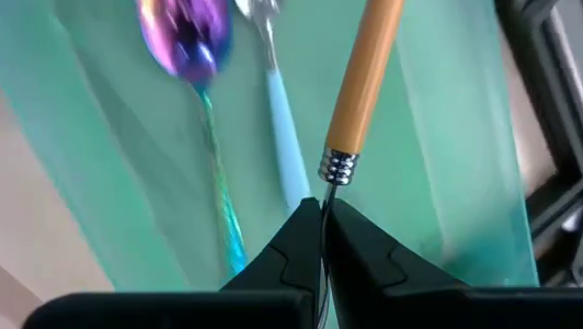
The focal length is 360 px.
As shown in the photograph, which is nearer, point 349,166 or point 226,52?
point 349,166

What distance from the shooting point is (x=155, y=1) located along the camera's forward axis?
17.1 centimetres

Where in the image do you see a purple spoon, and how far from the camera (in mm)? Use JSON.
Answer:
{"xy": [183, 18], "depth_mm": 176}

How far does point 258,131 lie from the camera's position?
203 millimetres

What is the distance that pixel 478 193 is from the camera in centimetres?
24.7

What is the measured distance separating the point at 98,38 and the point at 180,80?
0.043 m

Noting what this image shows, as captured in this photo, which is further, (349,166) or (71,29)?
(71,29)

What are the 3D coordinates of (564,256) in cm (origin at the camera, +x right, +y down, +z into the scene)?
(20.2, 6.8, 26.0)

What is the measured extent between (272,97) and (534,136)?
0.632ft

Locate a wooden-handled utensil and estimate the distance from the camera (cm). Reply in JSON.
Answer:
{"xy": [369, 61], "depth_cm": 8.8}

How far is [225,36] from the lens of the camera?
0.185m

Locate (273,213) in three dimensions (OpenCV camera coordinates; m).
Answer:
(-0.011, 0.029, 0.215)

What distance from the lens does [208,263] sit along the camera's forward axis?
21.1 cm

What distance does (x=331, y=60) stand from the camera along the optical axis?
20.4 cm

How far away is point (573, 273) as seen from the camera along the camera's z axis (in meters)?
0.258

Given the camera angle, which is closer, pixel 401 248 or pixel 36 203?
pixel 401 248

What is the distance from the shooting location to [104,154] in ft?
0.610

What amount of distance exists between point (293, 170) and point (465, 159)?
0.393 ft

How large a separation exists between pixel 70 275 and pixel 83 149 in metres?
0.070

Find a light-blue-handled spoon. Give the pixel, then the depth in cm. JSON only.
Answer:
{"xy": [275, 105], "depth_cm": 19.9}
